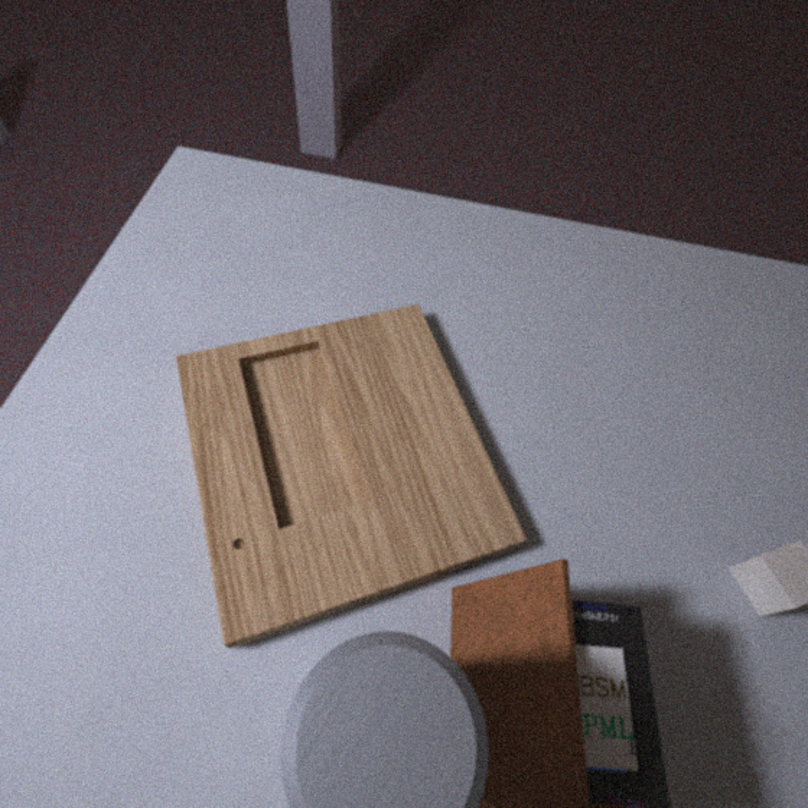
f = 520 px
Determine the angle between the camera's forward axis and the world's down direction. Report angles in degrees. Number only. 31
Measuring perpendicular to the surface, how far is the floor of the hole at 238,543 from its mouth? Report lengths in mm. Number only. 3
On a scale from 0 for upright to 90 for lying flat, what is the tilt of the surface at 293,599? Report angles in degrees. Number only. 90
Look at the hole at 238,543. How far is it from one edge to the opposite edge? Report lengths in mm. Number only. 6
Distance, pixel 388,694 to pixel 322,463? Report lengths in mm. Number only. 179
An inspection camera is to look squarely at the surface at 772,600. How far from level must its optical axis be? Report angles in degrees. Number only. 0
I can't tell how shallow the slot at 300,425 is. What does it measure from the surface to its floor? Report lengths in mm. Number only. 8
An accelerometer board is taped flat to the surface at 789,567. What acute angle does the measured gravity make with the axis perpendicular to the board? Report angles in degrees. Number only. 0
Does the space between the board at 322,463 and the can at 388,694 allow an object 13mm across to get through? yes
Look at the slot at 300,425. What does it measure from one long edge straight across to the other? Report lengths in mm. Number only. 52
